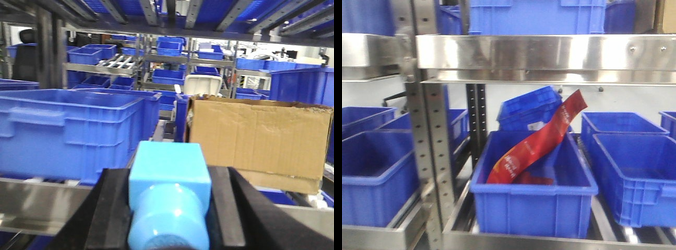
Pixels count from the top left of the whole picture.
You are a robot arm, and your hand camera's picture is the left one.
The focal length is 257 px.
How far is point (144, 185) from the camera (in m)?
0.094
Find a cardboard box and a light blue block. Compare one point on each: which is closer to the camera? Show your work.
Cardboard box: pixel (256, 137), depth ≈ 57.8 cm
Light blue block: pixel (170, 172), depth ≈ 9.7 cm
Comparison: 9.7 < 57.8
Closer to the camera: light blue block
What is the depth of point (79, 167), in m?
0.525
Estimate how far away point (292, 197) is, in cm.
58.5
